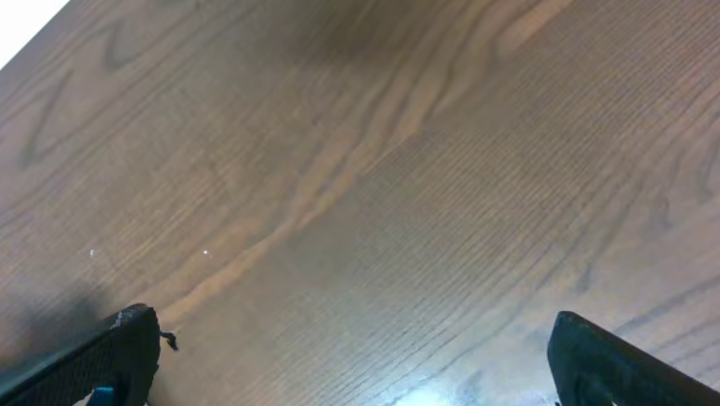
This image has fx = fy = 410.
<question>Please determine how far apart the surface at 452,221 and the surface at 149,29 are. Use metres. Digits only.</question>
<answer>0.350</answer>
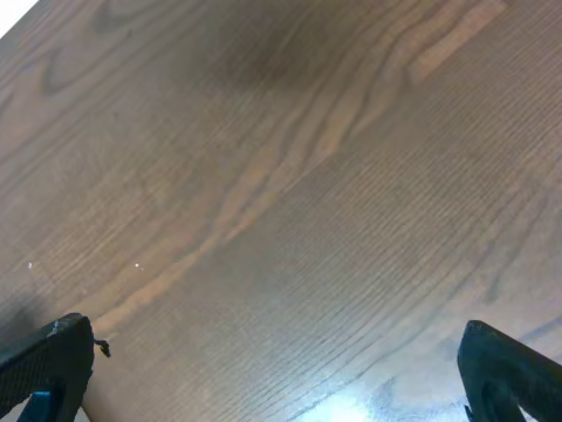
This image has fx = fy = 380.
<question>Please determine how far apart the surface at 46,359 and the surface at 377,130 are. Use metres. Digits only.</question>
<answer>0.310</answer>
